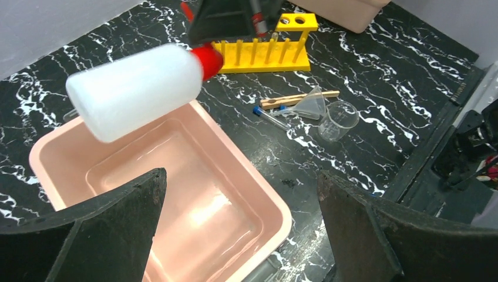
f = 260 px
Q: Which side of the frame should the arm head for if it wants to touch the white bottle located at 123,93: right or left?
A: left
B: right
A: A
Q: After turning this image 90 degrees to the left, is the white bottle located at 123,93 in the bottom or top half?
A: bottom
B: top
A: A
